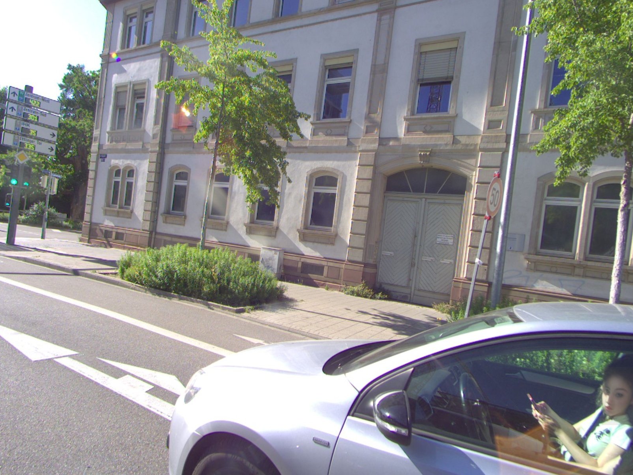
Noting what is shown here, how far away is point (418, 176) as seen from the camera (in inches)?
483

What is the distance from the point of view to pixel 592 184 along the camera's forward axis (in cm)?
976

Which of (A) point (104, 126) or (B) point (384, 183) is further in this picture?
(A) point (104, 126)

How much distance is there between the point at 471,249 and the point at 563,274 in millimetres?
2186

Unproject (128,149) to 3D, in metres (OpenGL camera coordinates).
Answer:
(-8.94, 4.01, -18.37)

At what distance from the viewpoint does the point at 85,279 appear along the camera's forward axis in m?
9.86

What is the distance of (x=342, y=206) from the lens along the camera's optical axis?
42.6ft

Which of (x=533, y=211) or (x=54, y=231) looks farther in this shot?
(x=54, y=231)

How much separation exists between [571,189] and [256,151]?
26.3 ft

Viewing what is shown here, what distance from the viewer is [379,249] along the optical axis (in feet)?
41.7

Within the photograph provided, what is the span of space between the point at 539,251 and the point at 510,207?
3.70 m

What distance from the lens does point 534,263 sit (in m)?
10.2

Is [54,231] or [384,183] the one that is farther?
[54,231]

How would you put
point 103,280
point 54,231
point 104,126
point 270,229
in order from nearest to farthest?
point 103,280, point 270,229, point 104,126, point 54,231

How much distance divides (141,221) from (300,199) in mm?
8377

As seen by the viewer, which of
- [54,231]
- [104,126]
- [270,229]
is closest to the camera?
[270,229]

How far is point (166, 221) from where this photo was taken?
1713 cm

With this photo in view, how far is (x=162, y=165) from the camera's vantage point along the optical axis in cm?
1734

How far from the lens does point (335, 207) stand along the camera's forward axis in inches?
512

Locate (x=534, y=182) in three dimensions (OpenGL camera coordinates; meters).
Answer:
(5.65, 1.38, -10.34)

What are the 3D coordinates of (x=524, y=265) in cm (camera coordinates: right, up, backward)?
(539, -69, -1031)

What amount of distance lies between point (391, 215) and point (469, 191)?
2501mm

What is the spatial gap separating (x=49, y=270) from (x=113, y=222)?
8.78 meters
